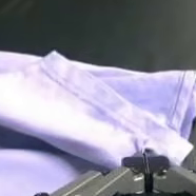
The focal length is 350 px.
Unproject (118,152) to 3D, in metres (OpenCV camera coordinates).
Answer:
(0.016, 0.039, 0.257)

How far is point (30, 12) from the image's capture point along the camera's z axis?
0.396 meters

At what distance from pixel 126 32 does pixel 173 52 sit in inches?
2.21

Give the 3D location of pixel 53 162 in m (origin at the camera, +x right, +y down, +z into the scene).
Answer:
(-0.034, 0.051, 0.280)

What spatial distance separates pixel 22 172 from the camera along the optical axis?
0.279 meters

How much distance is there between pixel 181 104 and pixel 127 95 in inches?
1.76

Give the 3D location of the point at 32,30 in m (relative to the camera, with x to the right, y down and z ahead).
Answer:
(-0.070, -0.073, 0.377)

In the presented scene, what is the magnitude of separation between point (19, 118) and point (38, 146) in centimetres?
3.0

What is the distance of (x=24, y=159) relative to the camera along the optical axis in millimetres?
281

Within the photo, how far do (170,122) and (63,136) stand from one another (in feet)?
0.272

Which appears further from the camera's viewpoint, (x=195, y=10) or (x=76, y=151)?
(x=195, y=10)

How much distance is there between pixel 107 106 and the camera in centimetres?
26.8

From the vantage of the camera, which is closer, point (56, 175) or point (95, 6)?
point (56, 175)

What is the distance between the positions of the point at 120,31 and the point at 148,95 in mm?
112

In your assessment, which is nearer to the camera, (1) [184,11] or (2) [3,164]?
(2) [3,164]

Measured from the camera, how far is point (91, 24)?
1.246 feet

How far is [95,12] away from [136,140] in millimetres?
188

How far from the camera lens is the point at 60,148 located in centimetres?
27.5

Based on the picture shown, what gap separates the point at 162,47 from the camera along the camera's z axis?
1.159 feet

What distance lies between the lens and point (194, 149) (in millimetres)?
279

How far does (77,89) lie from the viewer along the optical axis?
0.279 meters
